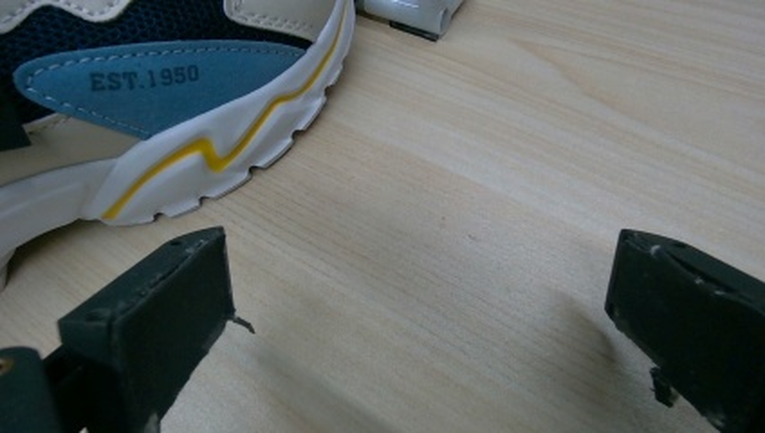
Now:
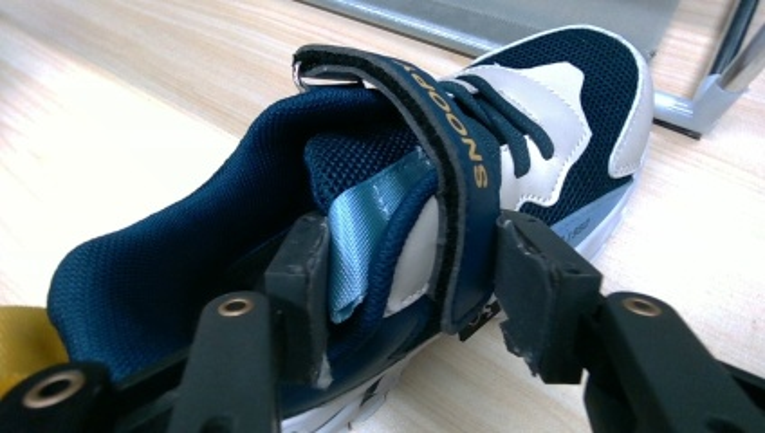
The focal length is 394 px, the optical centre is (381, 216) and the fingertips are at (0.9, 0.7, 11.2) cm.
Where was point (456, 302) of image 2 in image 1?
out of view
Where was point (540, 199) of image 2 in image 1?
[79, 10]
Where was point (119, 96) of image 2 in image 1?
out of view
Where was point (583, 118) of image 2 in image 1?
out of view
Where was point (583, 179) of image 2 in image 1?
[175, 7]
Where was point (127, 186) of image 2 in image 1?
out of view
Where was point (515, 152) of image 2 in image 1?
out of view
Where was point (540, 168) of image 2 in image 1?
out of view
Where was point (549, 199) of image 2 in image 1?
[101, 13]
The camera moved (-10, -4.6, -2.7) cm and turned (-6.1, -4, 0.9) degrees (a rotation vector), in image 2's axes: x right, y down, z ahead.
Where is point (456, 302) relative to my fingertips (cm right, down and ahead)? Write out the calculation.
Match in image 1: out of view, so can't triangulate
Depth ~ 9.1 cm
Right of the camera = (x - centre x) * depth / focal length = (456 - 381) * 9.1 / 394 = 1.7 cm
Down from the camera = (y - centre y) * depth / focal length = (302 - 216) * 9.1 / 394 = 2.0 cm
Offset = (right, down, depth) - fingertips = (1.7, 2.0, 9.1) - (0.9, 0.7, 11.2) = (0.8, 1.3, -2.1) cm
Would closing now pinch that exact spot? yes
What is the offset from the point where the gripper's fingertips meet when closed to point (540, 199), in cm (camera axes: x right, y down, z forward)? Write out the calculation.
Match in image 1: (79, 10)
Lens distortion: small
Corrected for the turn = (79, 10) rotated by (6.1, 4, -0.9) degrees = (100, -30)
Disparity in x = 100 - 540 = -440 px
Pixels from centre = 100 - 381 = -281 px
Depth = (focal length * move right - pixels from centre * move ahead) / disparity = (394 * (-10) - (-281) * (-2.7)) / (-440) = (-3940 - 758.7) / (-440) = -4698.7 / (-440) = 10.7 cm
Right of the camera = (x - centre x) * depth / focal length = (540 - 381) * 10.7 / 394 = 4.3 cm
Down from the camera = (y - centre y) * depth / focal length = (199 - 216) * 10.7 / 394 = -0.5 cm
Offset = (right, down, depth) - fingertips = (4.3, -0.5, 10.7) - (0.9, 0.7, 11.2) = (3.4, -1.2, -0.5) cm
Would closing now pinch that exact spot? maybe
